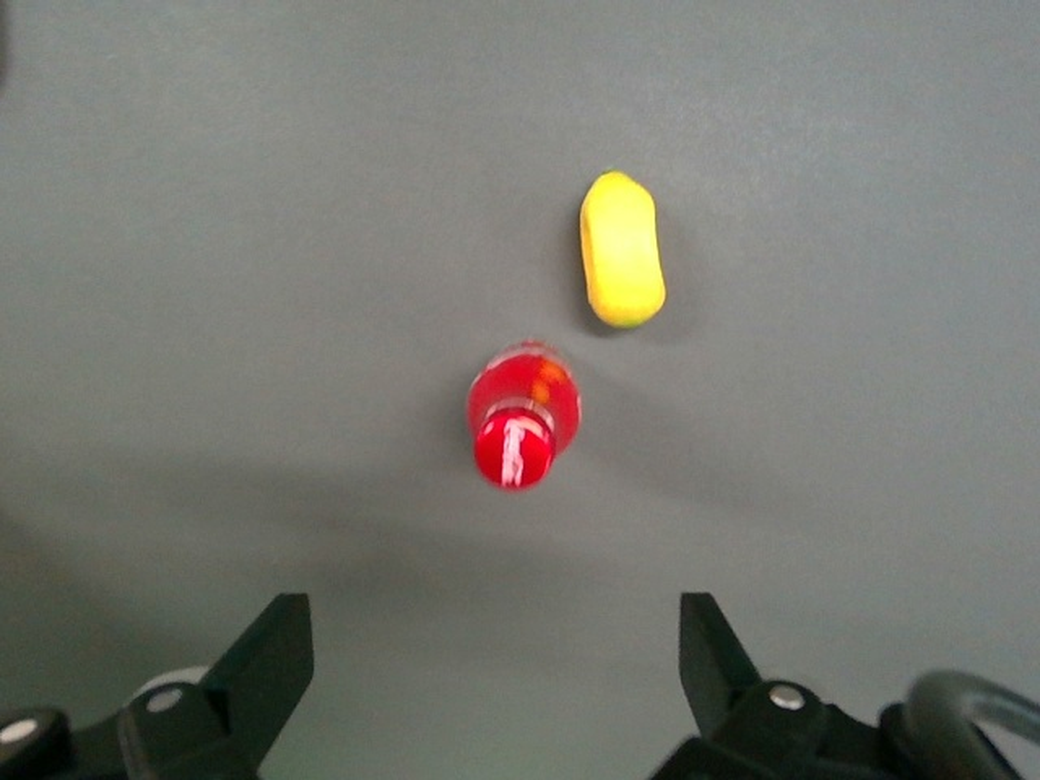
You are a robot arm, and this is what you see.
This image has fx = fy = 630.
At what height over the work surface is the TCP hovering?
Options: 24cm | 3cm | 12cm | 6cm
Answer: 24cm
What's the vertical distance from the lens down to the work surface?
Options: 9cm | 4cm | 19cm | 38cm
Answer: 38cm
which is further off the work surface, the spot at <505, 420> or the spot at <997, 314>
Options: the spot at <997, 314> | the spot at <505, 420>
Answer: the spot at <505, 420>
